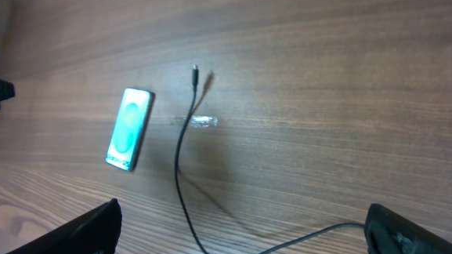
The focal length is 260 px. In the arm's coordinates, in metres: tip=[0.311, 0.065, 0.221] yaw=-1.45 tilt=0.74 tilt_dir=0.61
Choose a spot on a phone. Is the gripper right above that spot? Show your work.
Phone: pixel (135, 108)
Spot straight below the gripper: (322, 189)
Gap right in the picture ~ -0.316 m
Gap up in the picture ~ 0.133 m
Picture right, in the arm's axes = (cos(yaw), sin(yaw)) = (cos(-1.45), sin(-1.45)) = (0.121, -0.993)
Picture up, in the arm's axes = (-sin(yaw), cos(yaw)) = (0.993, 0.121)
Move = gap right * picture right + gap up * picture up = -0.316 * (0.121, -0.993) + 0.133 * (0.993, 0.121) = (0.094, 0.330) m
New position = tip + move = (0.311, 0.065) + (0.094, 0.330) = (0.405, 0.395) m
Length of the move = sqrt(0.094**2 + 0.330**2) = 0.343 m
Lined up (within 0.02 m)? 0.343 >= 0.02, so no
